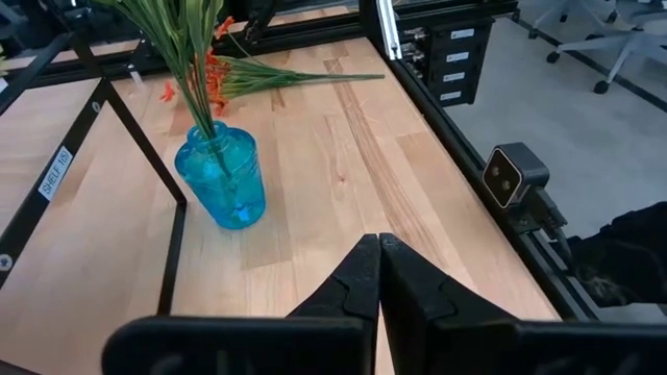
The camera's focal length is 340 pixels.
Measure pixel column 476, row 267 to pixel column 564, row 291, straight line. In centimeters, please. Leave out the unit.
6.6
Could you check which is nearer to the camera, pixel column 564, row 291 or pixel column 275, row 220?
pixel column 564, row 291
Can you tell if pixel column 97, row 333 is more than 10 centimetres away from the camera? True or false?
true
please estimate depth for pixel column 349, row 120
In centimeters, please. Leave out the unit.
44.9
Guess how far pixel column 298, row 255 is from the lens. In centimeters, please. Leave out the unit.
30.8
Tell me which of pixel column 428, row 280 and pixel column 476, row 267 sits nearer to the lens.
pixel column 428, row 280
